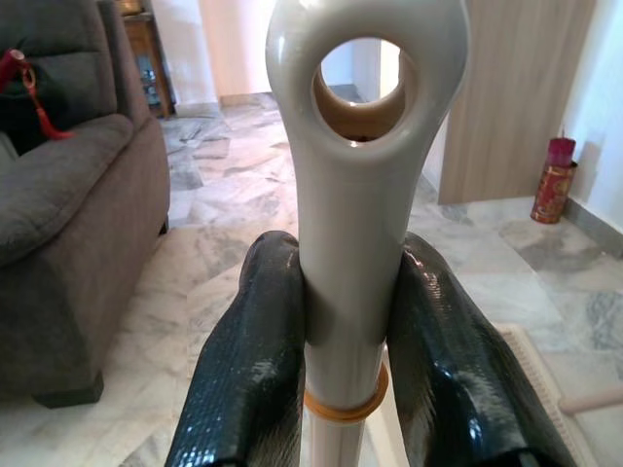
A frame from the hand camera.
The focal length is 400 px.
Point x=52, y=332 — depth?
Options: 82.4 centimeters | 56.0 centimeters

82.4 centimeters

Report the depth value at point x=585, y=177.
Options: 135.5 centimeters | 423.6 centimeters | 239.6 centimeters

135.5 centimeters

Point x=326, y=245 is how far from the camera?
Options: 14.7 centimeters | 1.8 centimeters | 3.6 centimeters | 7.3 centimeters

7.3 centimeters

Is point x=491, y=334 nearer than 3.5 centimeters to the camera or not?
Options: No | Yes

No

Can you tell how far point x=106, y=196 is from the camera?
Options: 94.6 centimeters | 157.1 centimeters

94.6 centimeters

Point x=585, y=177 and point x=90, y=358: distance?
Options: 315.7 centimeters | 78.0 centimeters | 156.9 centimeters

156.9 centimeters

